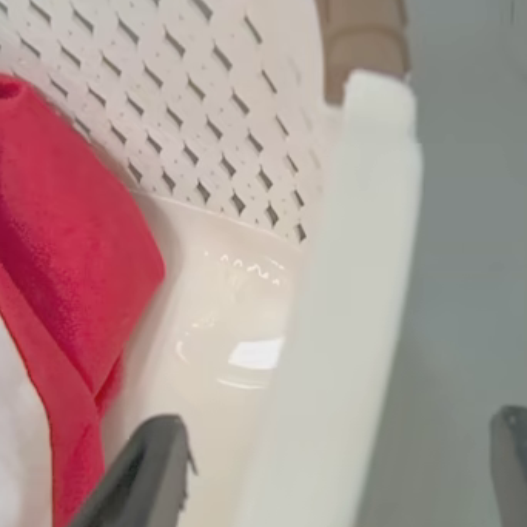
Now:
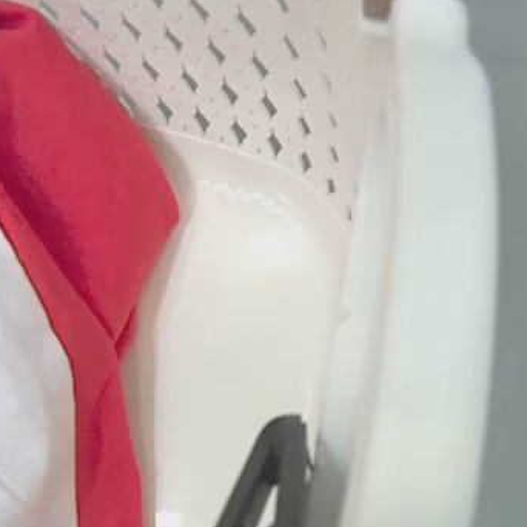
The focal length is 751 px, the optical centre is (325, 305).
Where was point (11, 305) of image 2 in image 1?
moved
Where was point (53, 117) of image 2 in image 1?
moved
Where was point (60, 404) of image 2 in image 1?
moved
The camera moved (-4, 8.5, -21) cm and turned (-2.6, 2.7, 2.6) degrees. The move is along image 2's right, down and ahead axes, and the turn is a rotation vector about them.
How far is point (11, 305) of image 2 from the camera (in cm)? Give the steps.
In image 1: it moved, so can't triangulate
Depth ≈ 16.2 cm
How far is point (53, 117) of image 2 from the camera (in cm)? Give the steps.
In image 1: it moved, so can't triangulate
Depth ≈ 17.3 cm
